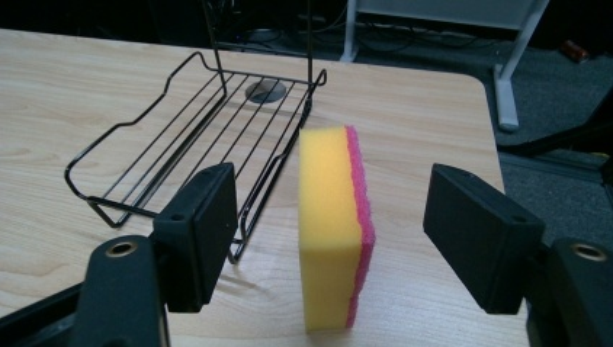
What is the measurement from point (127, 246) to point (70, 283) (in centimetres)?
22.1

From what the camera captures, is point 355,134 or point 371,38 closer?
point 355,134

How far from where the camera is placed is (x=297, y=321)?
0.20 m

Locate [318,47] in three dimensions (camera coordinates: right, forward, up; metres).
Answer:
(0.069, 1.763, 0.706)

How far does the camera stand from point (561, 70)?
157.6 cm

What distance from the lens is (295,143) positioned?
0.32 metres

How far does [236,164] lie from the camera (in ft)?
0.99

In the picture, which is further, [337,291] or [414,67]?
[414,67]

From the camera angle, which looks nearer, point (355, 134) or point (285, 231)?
point (355, 134)

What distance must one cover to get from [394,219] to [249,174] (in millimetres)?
135

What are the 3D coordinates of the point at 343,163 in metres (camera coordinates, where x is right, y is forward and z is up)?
(0.017, 0.143, 0.005)

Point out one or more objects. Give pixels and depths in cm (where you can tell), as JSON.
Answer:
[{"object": "rack", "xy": [137, 122]}, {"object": "dark round disc", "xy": [266, 90], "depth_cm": 37.9}, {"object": "sponge", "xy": [330, 224], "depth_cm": 12.3}]

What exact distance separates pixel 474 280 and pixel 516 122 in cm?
143.3

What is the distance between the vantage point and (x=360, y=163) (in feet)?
0.47

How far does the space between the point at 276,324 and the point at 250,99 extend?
252 mm

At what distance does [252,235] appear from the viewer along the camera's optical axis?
0.811 feet

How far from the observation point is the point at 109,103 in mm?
375

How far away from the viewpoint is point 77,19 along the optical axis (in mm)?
1282
